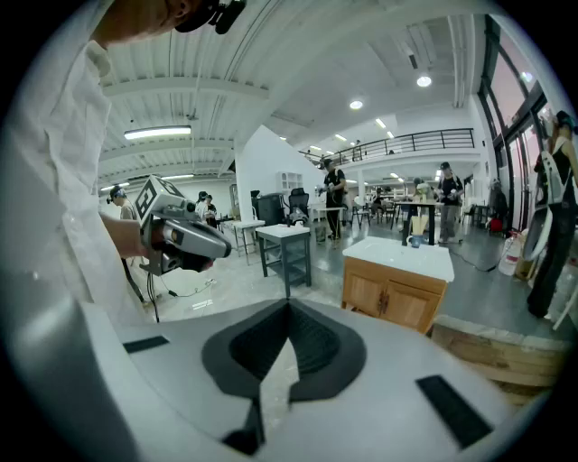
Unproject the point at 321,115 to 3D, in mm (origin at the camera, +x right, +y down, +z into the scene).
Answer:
(1493, -5885, 5513)

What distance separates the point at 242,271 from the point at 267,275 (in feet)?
1.766

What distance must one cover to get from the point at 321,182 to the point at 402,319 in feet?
19.708

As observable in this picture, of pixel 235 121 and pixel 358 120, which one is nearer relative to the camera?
pixel 235 121

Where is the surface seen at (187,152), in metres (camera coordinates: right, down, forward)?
(-2.804, -2.171, 2.841)

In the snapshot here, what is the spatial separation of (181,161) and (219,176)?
5.042 ft

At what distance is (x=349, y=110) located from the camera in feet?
15.317

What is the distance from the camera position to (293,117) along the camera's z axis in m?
5.737

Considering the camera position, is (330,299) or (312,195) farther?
(312,195)

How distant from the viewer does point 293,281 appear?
161.6 cm

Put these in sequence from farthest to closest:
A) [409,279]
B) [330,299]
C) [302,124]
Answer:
[302,124] > [330,299] > [409,279]

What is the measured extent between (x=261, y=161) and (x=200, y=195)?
2.048m

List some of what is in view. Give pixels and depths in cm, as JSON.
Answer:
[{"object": "cup", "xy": [415, 241], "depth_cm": 70.7}]

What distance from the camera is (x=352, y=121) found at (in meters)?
5.247

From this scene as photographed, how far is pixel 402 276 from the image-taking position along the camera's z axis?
1.840 ft

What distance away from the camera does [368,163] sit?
5338 millimetres

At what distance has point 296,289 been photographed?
5.641ft

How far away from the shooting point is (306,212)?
9.911 ft
